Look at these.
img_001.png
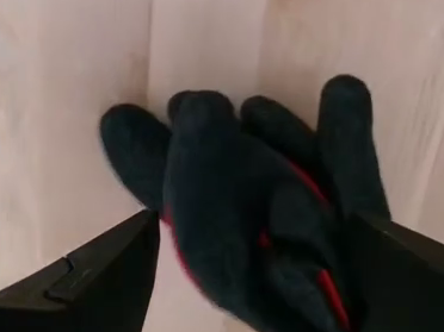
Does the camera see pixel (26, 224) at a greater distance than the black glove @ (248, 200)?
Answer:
yes
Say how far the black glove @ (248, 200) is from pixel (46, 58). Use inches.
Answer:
4.0
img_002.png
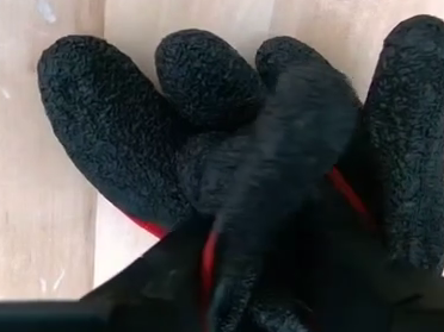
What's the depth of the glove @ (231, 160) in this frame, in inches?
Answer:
3.4
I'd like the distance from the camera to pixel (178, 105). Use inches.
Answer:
3.9
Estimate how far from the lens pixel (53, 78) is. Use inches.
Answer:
3.6
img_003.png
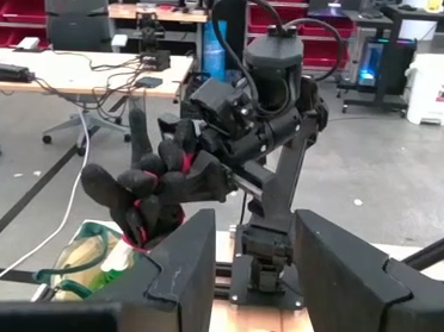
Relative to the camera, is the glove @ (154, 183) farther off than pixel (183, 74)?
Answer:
no
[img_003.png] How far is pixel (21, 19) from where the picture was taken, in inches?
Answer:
169.3
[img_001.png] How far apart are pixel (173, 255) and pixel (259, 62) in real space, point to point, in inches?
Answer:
4.0
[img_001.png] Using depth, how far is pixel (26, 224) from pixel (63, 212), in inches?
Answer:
0.7
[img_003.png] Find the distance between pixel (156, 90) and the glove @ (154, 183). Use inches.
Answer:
60.9
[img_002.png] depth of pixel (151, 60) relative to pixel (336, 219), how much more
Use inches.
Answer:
1.0
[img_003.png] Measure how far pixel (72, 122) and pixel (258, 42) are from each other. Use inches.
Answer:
121.3
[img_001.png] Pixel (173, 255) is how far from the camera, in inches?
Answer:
7.5
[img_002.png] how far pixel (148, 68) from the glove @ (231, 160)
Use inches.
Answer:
1.7
